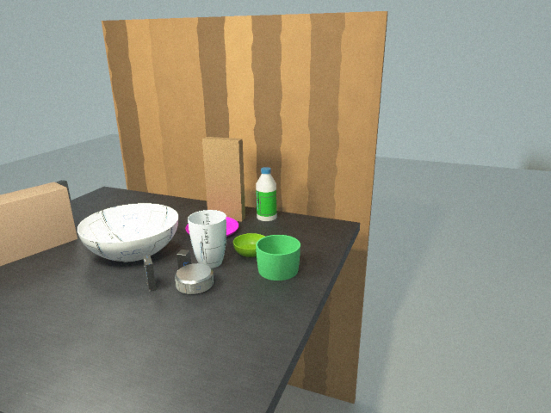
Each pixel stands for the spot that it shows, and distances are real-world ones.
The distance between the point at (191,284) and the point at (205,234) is 12.5 cm.
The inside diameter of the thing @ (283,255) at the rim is 9.9 cm.
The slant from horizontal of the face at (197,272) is 0 deg.
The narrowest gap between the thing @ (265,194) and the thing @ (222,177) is 3.6 cm.
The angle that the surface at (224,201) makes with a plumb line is 0 deg.
